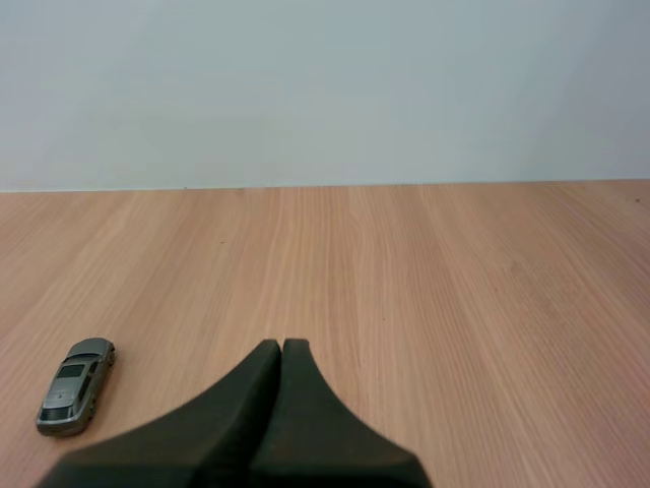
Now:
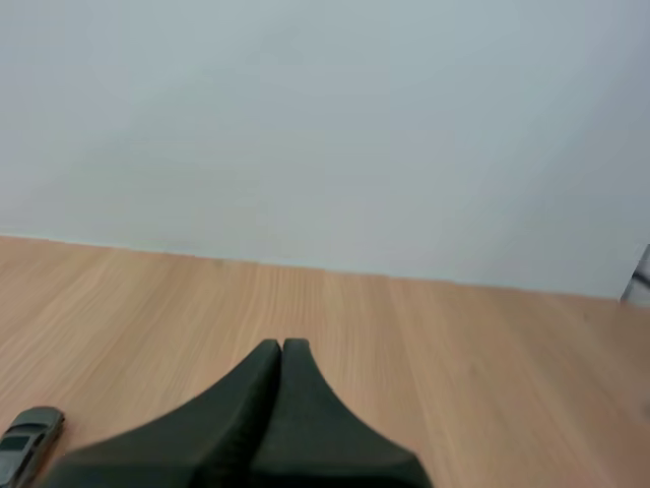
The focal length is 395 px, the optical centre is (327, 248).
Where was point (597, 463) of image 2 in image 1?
out of view
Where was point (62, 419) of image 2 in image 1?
[112, 349]
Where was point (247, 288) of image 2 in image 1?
[272, 212]
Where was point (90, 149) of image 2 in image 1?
[89, 89]
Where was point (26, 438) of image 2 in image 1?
[82, 366]
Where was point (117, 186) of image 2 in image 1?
[124, 125]
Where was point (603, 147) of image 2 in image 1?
out of view
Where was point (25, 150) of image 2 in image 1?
[26, 99]
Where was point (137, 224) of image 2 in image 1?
[152, 162]
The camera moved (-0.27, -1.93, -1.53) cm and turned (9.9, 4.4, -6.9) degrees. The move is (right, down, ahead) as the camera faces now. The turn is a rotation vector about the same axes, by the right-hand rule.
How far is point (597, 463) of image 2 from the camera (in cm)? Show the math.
Match in image 1: out of view, so can't triangulate
Depth: about 28.9 cm
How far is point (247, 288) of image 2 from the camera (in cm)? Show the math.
Match in image 1: (272, 212)
Lens distortion: small
Corrected for the turn = (272, 212) rotated by (-9.9, -4.4, 6.9) degrees = (242, 272)
Parallax in y = 272 - 288 = -16 px
Pixels from centre = 272 - 248 = 24 px
Depth = (focal length * move down - pixels from centre * move ahead) / parallax = (395 * (-1.93) - 24 * (-1.53)) / (-16) = (-762.35 - (-36.72)) / (-16) = -725.63 / (-16) = 45.4 cm
